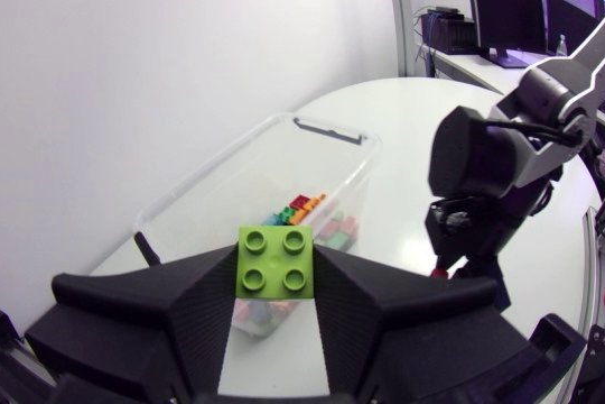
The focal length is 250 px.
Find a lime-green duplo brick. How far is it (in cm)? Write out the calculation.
Position in the image: (276, 276)
Endpoints: (274, 227), (274, 299)
Apparent size = 299 - 227 = 72 px
Actual size ≈ 3.1 cm
Depth = focal length * actual size / apparent size = 250 * 3.1 / 72 = 10.8 cm
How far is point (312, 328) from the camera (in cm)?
30.0
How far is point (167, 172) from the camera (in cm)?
56.8
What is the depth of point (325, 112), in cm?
73.0
